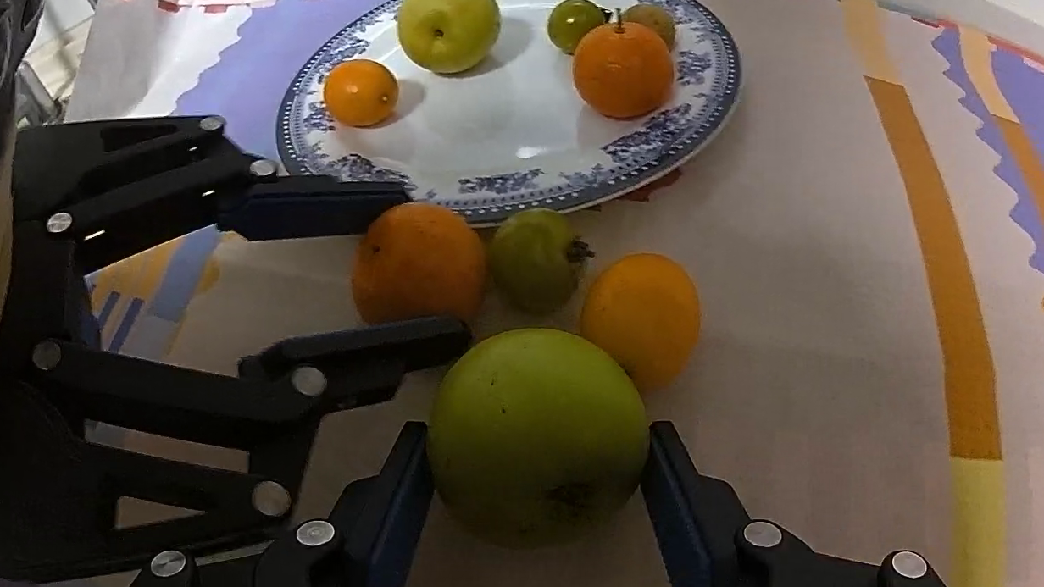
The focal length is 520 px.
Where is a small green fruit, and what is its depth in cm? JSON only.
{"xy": [537, 255], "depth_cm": 14.5}
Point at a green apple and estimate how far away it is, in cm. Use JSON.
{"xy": [447, 18], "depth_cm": 20.6}
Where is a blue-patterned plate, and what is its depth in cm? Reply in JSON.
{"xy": [495, 140], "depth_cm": 20.4}
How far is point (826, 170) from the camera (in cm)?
18.1
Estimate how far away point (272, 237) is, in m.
0.137
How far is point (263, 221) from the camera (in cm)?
13.1
